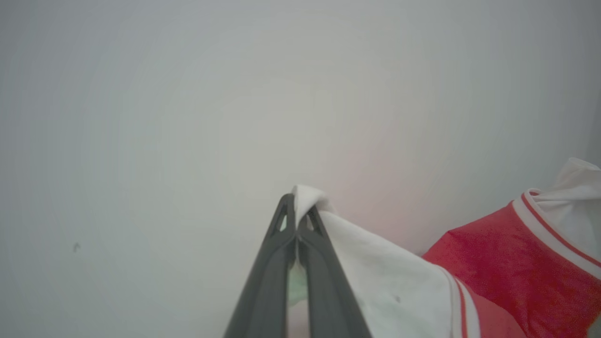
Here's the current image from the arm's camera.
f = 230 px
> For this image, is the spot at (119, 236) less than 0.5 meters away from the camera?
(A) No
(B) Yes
B
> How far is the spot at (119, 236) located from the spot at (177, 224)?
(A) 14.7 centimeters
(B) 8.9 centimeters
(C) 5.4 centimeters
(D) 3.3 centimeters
C
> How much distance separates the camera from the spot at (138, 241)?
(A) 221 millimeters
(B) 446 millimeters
A
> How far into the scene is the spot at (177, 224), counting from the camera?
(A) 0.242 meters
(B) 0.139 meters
A
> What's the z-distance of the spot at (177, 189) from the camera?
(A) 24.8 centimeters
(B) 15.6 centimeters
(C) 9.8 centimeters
A
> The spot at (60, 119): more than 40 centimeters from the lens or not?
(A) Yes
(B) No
B
